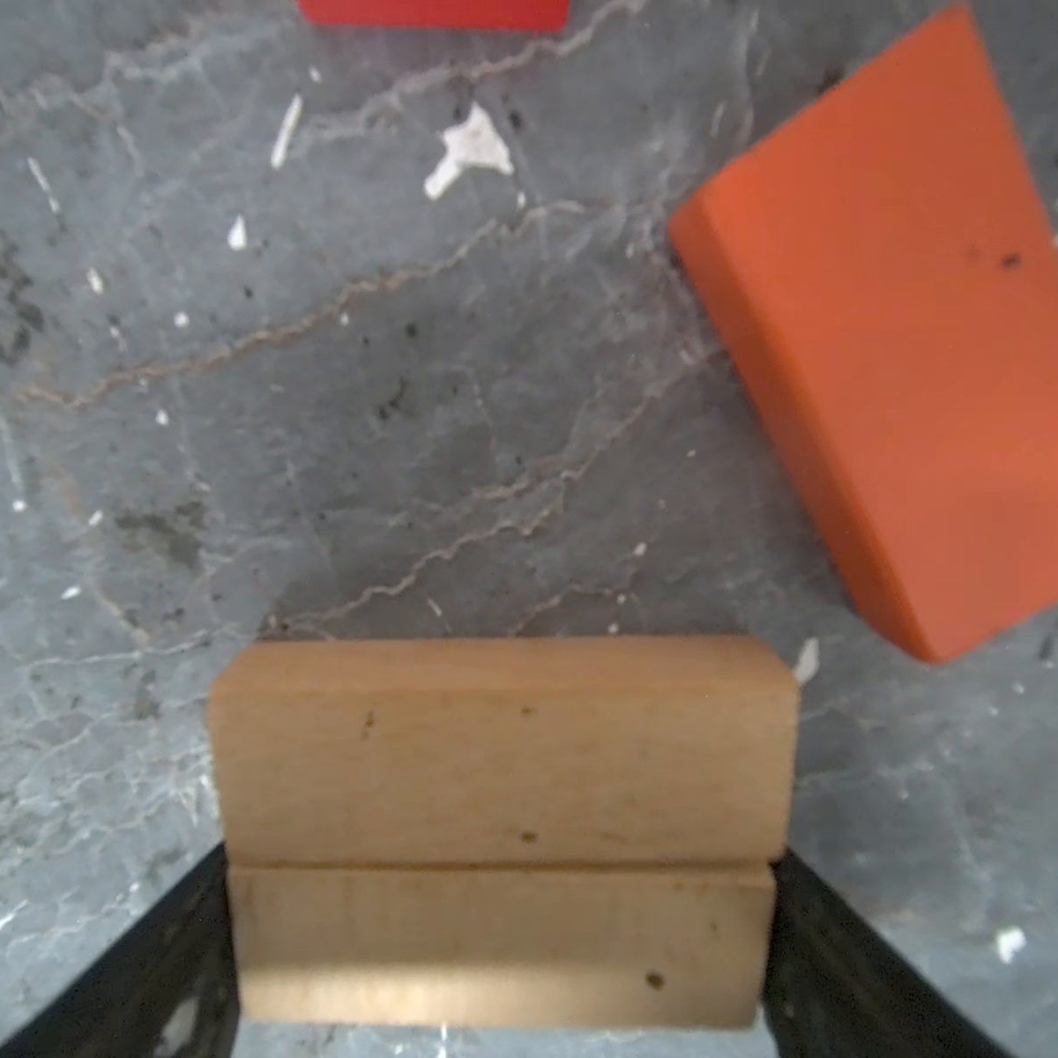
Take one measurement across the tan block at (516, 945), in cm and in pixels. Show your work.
True span ≈ 7.2 cm
Opposite edges: (236, 946), (767, 945)
Span in pixels = √((767 − 236)² + (946 − 945)²) = 531 px
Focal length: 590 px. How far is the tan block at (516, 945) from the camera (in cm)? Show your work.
Distance from the camera = focal length × true span ÷ span in pixels = 590 × 7.2 ÷ 531 = 8.0 cm
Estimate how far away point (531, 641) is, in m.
0.085
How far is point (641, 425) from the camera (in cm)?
8.1
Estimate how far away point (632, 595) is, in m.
0.086
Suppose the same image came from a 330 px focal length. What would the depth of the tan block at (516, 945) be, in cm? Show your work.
Distance from the camera = focal length × true span ÷ span in pixels = 330 × 7.2 ÷ 531 = 4.5 cm
